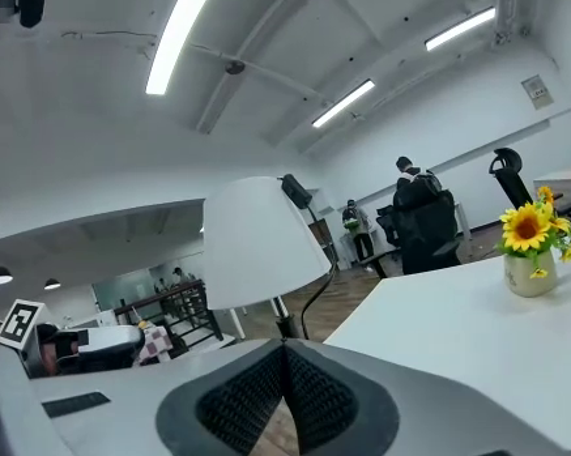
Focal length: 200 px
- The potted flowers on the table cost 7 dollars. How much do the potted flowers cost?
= 7 dollars
- how much further back is the surface at (450, 146) compared to the lamp at (258, 243)
Measure in m. A rough figure will do.
= 2.4
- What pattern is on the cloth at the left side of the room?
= Checkered
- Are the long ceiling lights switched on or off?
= Switched on
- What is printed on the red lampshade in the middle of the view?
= The lampshade is plain white, not red, and nothing is printed on it.
- camera to the surface at (241, 160) longer than camera to the surface at (128, 337)? True or false?
= True
- How much distance separates the camera from the surface at (400, 209), in m? A rough figure will do.
= 1.4
